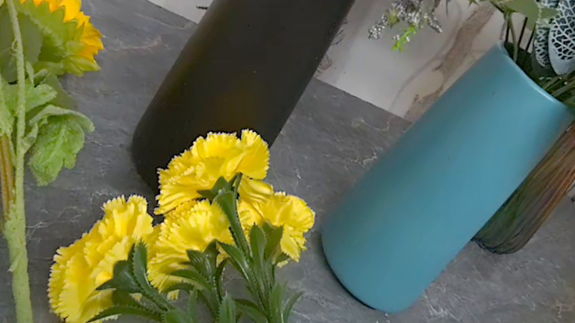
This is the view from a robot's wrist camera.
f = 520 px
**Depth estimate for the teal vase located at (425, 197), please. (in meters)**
From where the picture was taken, the teal vase located at (425, 197) is about 0.374 meters away.

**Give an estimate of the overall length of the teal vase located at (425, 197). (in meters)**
The longest visible dimension of the teal vase located at (425, 197) is 0.199 meters.

